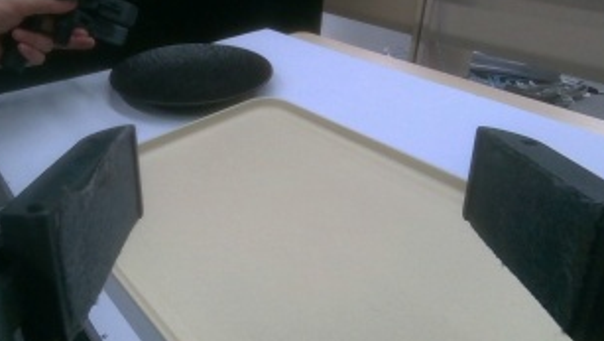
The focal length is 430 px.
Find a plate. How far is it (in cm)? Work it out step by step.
Location: (191, 73)
Edges: (111, 78), (268, 78)
Size in the image = 268 - 111 = 157 px
Actual size: about 19.9 cm
Distance from the camera = focal length * actual size / size in the image = 430 * 19.9 / 157 = 54.5 cm
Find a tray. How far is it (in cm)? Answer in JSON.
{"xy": [290, 217], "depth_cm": 33.4}
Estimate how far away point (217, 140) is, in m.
0.436
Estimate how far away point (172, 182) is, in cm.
37.3
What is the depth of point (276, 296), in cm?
26.8
